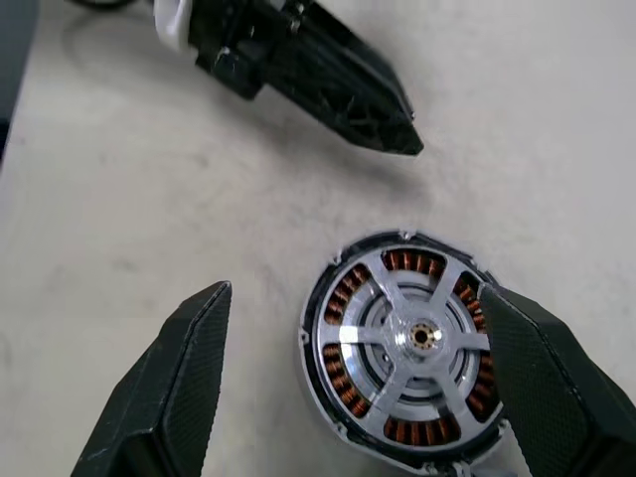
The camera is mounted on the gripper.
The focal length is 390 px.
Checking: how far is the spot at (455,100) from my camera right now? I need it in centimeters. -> 24.6 cm
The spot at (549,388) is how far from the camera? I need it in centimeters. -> 7.2 cm
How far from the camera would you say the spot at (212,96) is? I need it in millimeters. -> 214 mm
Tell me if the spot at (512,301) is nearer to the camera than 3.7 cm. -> no
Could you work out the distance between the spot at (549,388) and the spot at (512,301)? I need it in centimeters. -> 2.3 cm
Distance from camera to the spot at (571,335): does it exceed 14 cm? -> no
